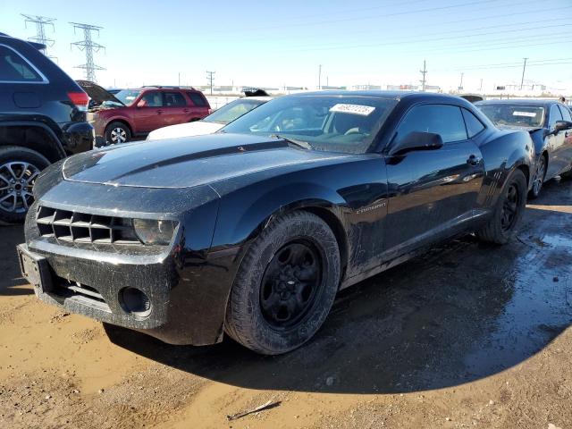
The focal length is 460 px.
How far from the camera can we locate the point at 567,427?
2160mm

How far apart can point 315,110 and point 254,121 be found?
584 mm

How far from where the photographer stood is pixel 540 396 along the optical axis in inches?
94.2

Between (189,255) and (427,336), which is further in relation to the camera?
(427,336)

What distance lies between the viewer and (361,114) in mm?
3455

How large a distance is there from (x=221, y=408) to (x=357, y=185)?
4.93 feet

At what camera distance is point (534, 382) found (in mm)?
2508

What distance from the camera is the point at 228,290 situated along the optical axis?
7.21 feet

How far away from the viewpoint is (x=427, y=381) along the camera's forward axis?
2469mm

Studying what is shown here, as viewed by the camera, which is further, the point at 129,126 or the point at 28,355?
the point at 129,126

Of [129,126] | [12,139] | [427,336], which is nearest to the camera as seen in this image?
[427,336]

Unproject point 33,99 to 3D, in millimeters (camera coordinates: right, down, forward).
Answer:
(-2662, -1211, 4801)

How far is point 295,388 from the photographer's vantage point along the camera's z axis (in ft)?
7.75

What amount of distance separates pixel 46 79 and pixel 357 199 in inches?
156

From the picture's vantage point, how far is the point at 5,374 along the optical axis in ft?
7.84

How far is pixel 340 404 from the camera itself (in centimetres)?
225

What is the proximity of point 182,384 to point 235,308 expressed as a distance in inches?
19.9

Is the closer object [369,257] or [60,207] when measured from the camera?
[60,207]

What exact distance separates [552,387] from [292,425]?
57.7 inches

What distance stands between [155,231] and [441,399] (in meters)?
1.66

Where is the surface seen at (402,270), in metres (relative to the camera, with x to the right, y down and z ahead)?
(1.04, 0.50, 4.05)

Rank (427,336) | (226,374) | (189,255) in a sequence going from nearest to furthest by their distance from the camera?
1. (189,255)
2. (226,374)
3. (427,336)

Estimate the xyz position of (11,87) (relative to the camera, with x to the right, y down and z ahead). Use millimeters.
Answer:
(-2838, -1315, 4703)
